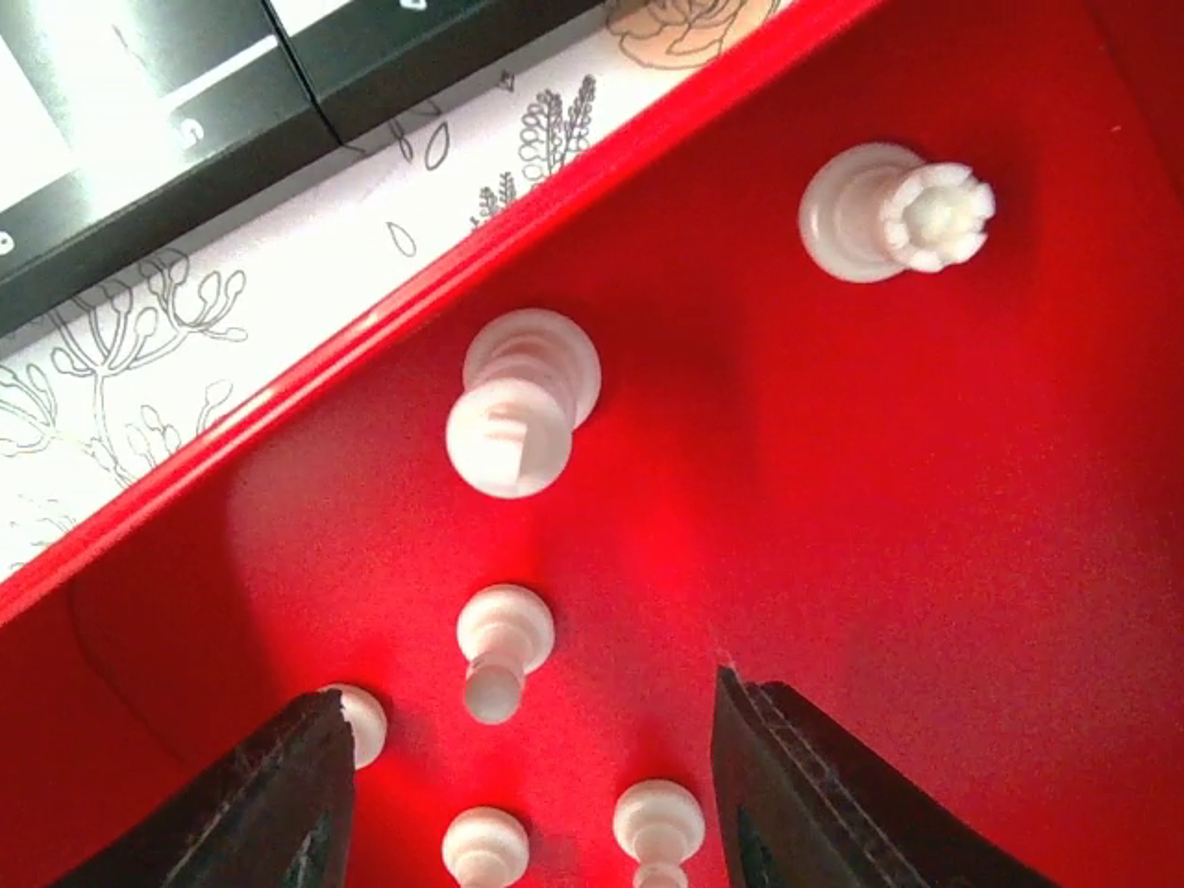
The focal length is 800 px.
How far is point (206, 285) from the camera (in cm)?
12.3
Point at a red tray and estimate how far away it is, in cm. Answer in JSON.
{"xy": [929, 494], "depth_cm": 11.9}
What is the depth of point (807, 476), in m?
0.12
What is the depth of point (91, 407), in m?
0.13
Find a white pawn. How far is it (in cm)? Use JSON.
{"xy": [657, 822], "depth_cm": 13.5}
